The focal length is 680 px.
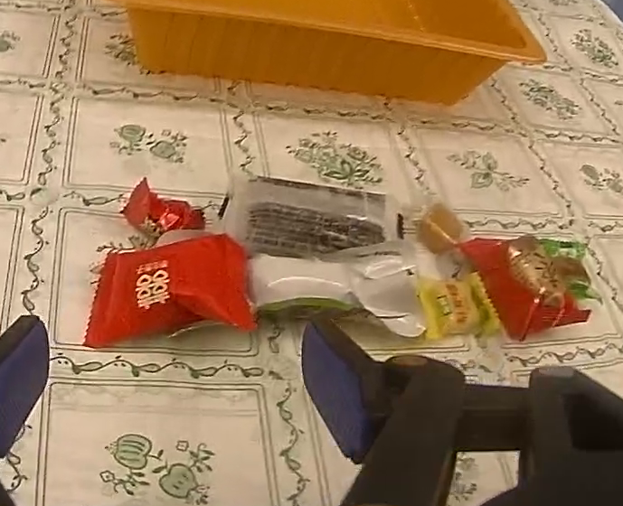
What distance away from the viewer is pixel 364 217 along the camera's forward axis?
0.311 m

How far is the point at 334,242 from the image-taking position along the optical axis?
29.7cm

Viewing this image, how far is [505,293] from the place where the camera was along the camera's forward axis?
0.310m

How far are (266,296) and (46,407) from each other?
0.310 feet

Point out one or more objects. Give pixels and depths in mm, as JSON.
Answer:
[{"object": "small red candy", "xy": [160, 214], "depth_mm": 281}, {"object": "orange plastic tray", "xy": [314, 47], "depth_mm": 365}, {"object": "red packet", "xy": [169, 291], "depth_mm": 241}, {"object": "yellow candy", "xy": [454, 304], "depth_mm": 301}]

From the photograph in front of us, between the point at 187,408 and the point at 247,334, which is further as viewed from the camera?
the point at 247,334

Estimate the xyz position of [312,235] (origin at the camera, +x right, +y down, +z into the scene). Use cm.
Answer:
(0.0, -0.8, 29.7)

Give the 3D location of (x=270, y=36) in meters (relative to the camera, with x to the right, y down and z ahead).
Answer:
(-0.020, -0.117, 0.352)

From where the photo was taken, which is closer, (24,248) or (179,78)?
(24,248)

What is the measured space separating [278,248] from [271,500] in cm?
10.9

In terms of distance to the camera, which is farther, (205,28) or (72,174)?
(205,28)

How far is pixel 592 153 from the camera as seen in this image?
44.9cm

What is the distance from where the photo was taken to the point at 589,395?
3.64 inches

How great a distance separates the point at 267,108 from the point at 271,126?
1.5 cm

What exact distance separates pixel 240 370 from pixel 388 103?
0.221 meters

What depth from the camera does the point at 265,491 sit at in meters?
0.233

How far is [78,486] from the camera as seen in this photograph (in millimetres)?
213

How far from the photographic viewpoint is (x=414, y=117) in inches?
16.30
